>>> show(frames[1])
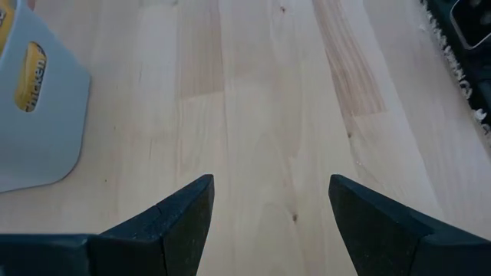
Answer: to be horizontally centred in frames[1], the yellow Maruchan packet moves right.
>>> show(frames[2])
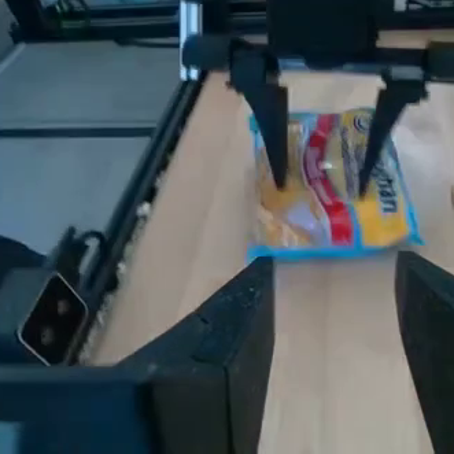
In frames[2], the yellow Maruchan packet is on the right.
